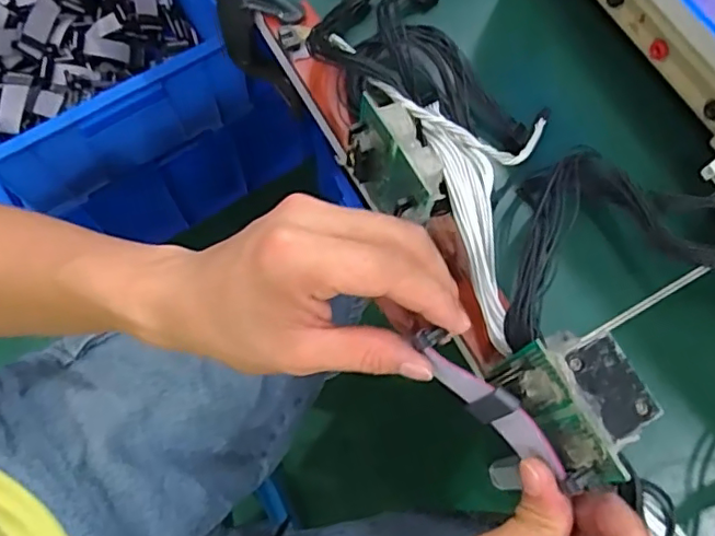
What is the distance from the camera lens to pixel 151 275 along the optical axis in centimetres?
29.2

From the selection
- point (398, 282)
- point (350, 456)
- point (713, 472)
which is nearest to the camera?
point (398, 282)

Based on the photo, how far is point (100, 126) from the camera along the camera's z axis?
2.385ft

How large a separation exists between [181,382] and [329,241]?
280 mm

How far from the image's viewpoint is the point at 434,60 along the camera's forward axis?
35.8cm

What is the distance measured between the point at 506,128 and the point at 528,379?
0.165 metres

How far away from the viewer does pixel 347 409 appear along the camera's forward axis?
3.450 feet

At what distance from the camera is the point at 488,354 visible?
32.4 centimetres

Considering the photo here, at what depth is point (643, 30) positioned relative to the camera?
374 mm

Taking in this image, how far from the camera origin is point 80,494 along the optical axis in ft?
1.328

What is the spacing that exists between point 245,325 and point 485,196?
0.138 meters

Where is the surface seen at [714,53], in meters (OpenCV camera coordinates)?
(0.196, -0.118, 0.336)

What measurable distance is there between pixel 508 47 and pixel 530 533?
0.997 ft

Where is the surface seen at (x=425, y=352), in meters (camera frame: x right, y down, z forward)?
(0.030, 0.038, 0.273)

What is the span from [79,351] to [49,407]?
4.9cm

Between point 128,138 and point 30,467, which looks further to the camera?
point 128,138

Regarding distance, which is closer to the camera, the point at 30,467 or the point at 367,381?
the point at 30,467

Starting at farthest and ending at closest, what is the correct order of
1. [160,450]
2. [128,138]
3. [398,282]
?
[128,138]
[160,450]
[398,282]

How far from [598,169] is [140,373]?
345 mm

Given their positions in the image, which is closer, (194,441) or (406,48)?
(406,48)

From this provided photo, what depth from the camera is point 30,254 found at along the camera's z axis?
32.0 cm

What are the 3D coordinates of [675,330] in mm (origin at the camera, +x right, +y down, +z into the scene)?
(178, 35, 342)

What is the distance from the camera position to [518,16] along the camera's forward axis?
0.415 m
